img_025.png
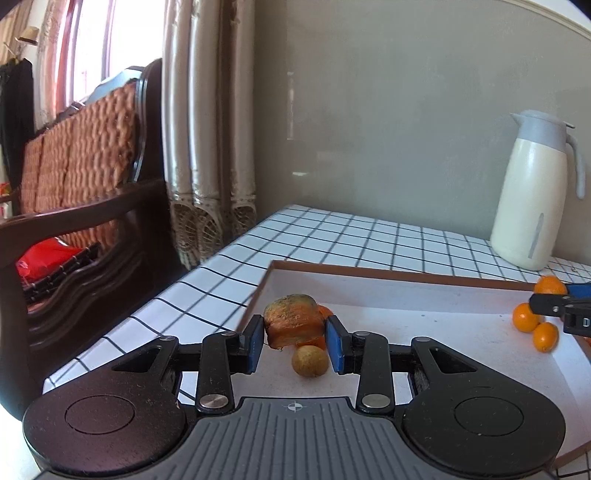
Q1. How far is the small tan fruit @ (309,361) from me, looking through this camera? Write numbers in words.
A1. Nineteen centimetres

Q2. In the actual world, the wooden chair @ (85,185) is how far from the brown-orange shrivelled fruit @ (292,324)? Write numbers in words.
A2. Eighty-six centimetres

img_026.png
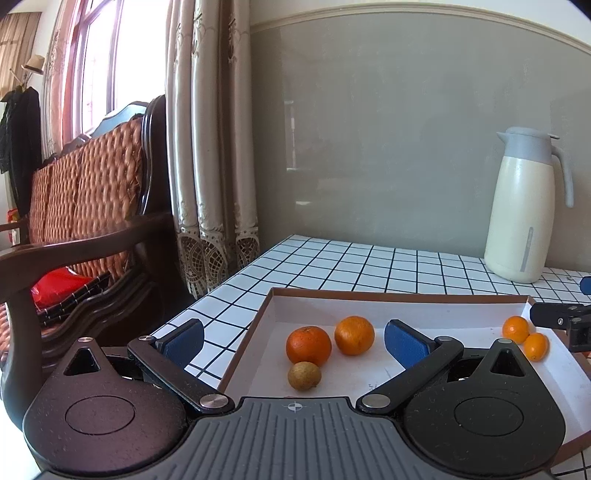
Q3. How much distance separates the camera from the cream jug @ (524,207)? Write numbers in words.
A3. Thirty-three centimetres

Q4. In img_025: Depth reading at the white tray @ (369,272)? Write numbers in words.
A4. Twenty-seven centimetres

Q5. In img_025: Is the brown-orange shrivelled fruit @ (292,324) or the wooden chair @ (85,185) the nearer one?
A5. The brown-orange shrivelled fruit

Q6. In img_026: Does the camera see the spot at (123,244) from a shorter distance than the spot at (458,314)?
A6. No

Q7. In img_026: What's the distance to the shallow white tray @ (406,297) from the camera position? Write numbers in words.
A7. Twenty-eight centimetres

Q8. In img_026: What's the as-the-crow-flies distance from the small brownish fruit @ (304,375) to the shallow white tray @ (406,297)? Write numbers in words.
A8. Fifteen centimetres

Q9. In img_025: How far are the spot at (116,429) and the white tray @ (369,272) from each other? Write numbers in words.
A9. Twenty-five centimetres

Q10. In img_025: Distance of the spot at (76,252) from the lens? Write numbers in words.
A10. Fifty-eight centimetres

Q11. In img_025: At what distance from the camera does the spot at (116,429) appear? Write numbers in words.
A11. Four centimetres

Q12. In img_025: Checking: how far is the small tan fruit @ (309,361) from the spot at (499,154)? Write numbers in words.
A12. Fifty-three centimetres

